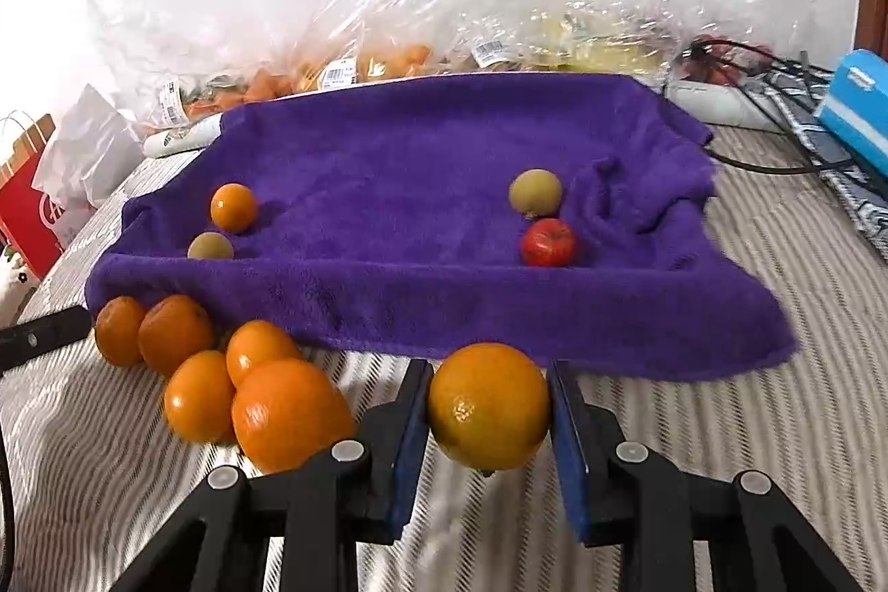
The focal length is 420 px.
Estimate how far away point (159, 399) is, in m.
0.15
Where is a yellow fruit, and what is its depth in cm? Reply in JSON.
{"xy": [487, 394], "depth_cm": 9.6}
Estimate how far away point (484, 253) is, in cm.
19.4
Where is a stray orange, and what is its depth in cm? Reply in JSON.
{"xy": [291, 413], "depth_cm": 10.9}
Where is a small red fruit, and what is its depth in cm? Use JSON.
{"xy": [547, 244], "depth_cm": 17.1}
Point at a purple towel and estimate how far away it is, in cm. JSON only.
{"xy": [385, 235], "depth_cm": 21.5}
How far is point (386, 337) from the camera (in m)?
0.16
